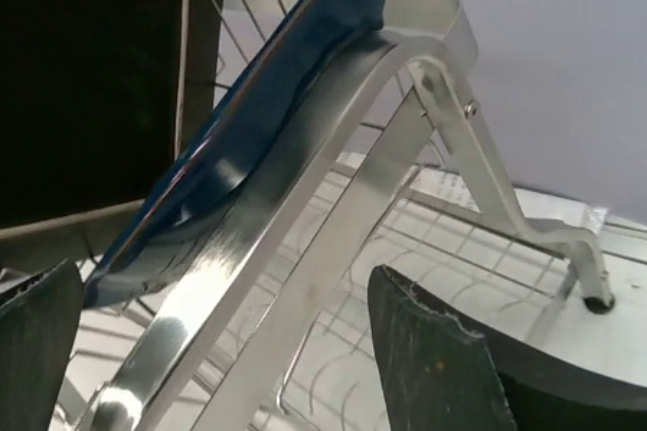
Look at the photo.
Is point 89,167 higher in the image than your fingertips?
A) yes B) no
A)
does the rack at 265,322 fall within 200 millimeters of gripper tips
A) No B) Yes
B)
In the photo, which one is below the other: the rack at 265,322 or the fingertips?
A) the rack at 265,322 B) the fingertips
A)
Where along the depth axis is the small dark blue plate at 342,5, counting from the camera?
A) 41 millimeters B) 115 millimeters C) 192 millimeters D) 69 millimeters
C)
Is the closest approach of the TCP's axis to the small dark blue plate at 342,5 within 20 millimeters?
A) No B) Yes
A)
